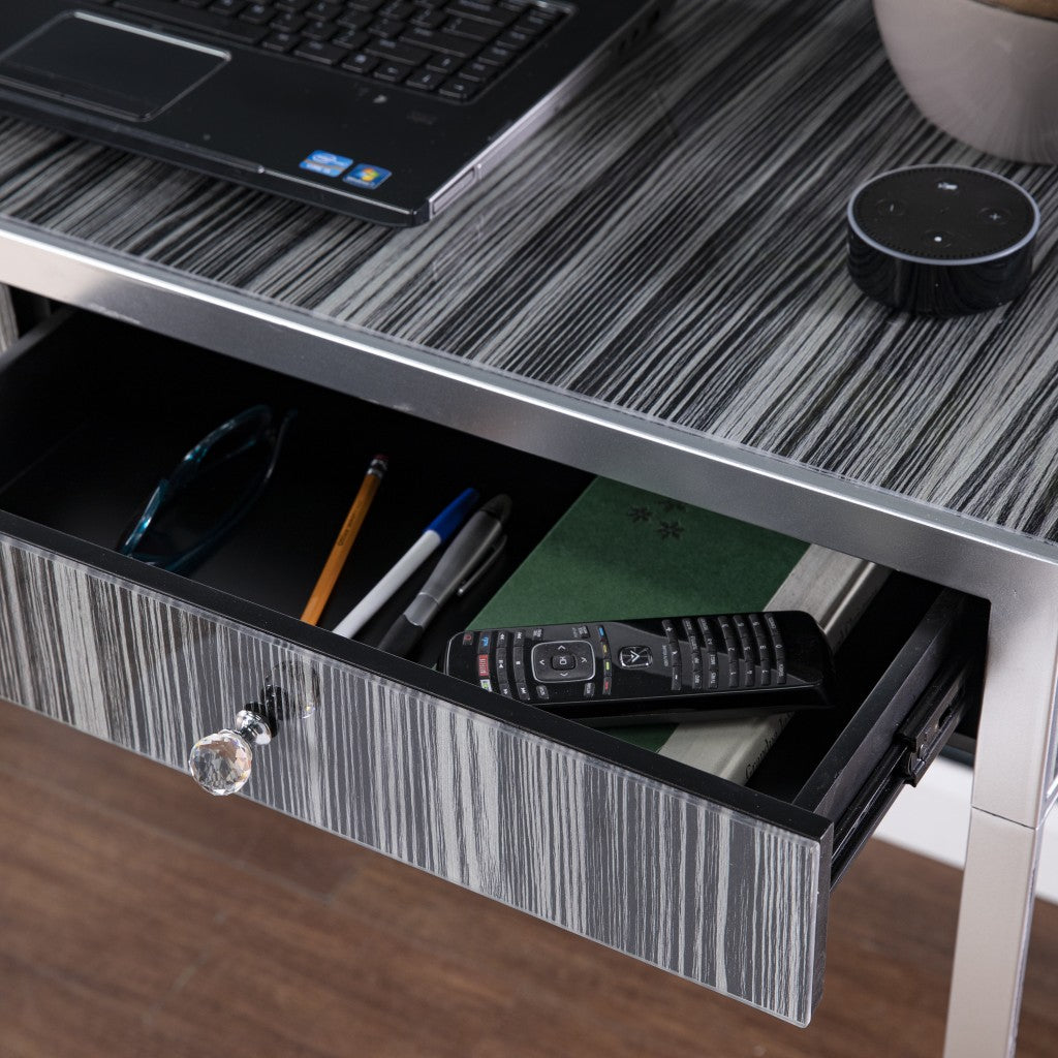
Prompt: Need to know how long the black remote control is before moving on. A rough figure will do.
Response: 170mm

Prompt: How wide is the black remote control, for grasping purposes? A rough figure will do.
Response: 43mm

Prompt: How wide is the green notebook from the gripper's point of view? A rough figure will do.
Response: 157mm

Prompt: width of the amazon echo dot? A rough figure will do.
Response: 81mm

